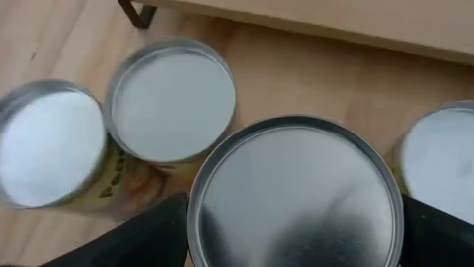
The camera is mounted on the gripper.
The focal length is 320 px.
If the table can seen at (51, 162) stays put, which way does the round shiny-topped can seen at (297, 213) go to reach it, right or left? left
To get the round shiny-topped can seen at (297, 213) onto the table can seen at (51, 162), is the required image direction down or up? up
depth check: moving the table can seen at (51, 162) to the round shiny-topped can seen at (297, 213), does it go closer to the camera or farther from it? closer
